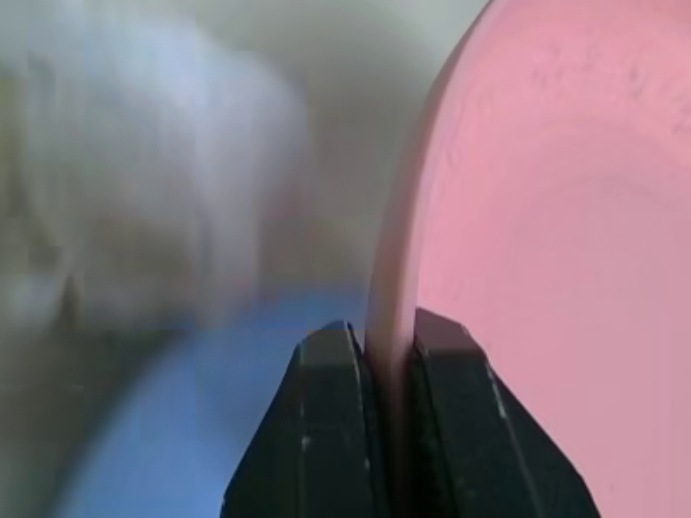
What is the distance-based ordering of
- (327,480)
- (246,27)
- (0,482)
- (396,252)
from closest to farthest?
(327,480)
(396,252)
(0,482)
(246,27)

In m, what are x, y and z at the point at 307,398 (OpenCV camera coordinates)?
(-0.004, 0.015, 0.071)

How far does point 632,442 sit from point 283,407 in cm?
10.8

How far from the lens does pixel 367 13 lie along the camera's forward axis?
30.3 cm

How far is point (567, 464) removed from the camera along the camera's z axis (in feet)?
0.217

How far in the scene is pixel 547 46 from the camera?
0.154 m

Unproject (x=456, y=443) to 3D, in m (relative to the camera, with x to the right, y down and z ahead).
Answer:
(0.011, 0.018, 0.066)

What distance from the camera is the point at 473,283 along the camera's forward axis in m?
0.131

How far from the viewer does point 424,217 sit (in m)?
0.086

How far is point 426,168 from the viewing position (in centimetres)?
9.0

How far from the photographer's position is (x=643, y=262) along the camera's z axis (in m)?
0.175

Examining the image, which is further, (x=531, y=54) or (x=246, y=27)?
(x=246, y=27)

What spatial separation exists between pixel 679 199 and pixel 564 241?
0.058 m

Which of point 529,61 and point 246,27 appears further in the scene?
point 246,27

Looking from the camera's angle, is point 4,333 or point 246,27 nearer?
point 4,333

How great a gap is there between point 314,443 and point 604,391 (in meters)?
0.102

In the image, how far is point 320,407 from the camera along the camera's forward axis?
0.231 feet

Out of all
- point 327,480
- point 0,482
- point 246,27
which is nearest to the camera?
point 327,480

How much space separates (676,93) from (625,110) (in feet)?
0.067

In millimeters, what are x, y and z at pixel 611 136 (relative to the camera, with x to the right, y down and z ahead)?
(65, -30, 175)

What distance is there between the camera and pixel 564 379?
0.141m

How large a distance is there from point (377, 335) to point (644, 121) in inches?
5.18

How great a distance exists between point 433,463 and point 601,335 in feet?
0.327
